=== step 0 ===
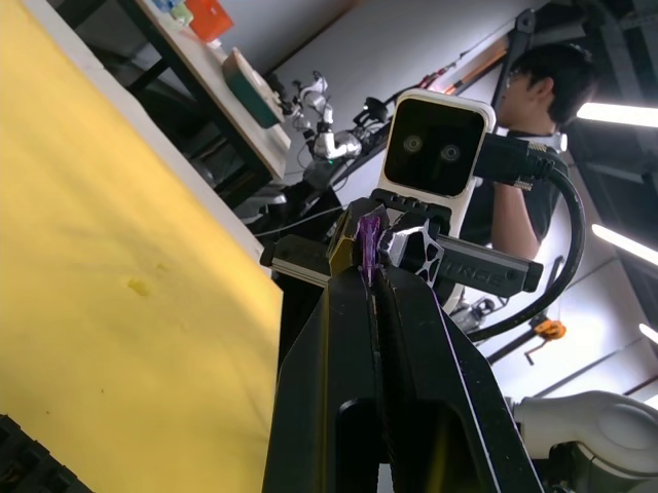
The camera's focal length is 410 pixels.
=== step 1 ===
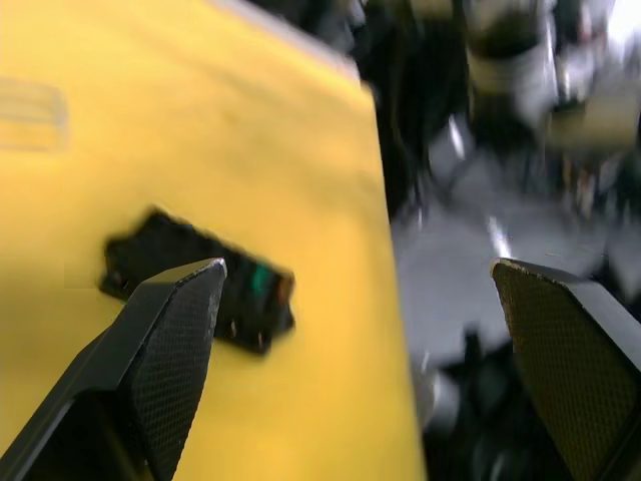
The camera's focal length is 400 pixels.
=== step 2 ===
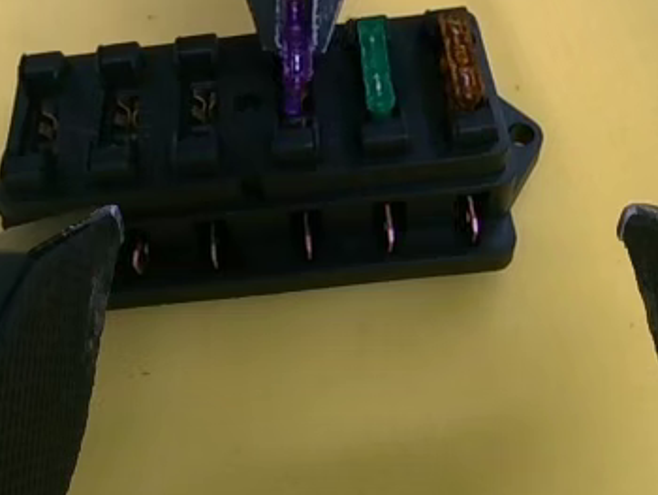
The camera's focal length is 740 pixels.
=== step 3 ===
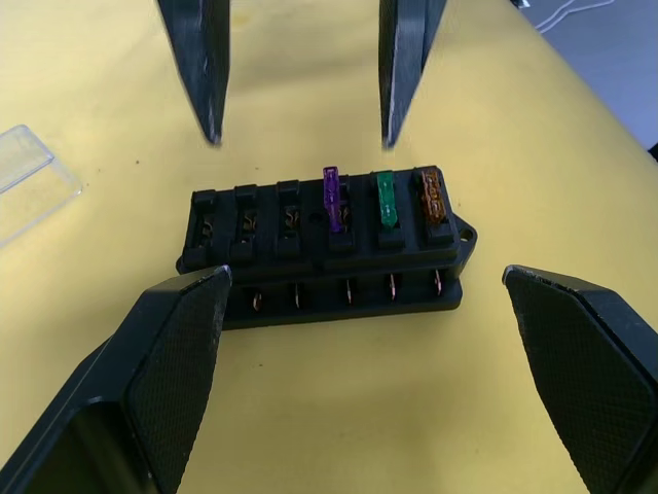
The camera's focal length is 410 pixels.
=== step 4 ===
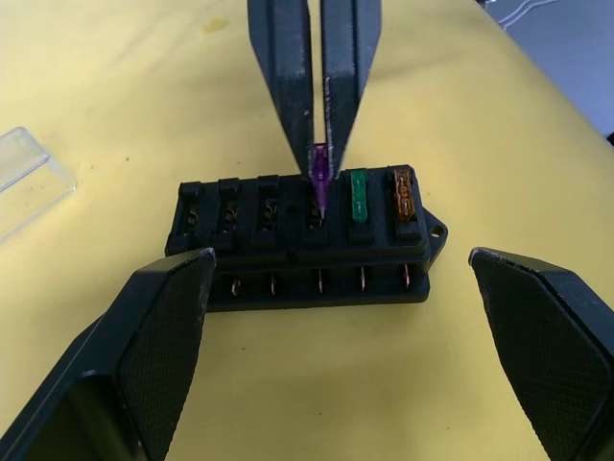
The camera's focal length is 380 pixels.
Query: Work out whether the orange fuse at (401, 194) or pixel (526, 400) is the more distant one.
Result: The orange fuse at (401, 194).
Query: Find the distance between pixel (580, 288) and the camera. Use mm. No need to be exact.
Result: Around 70 millimetres.
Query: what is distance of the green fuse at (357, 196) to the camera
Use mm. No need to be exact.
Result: Around 137 millimetres.
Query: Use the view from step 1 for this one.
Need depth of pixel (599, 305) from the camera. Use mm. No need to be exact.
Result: Around 69 millimetres.
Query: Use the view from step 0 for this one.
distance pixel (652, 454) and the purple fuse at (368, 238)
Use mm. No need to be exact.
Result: Around 286 millimetres.
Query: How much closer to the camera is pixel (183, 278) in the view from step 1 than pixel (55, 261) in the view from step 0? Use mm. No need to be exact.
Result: 176 millimetres.
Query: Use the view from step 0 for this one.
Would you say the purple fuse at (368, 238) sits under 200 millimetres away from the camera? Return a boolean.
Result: True
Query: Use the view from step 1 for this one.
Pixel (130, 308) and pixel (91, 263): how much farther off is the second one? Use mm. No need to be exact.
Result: Around 127 millimetres.
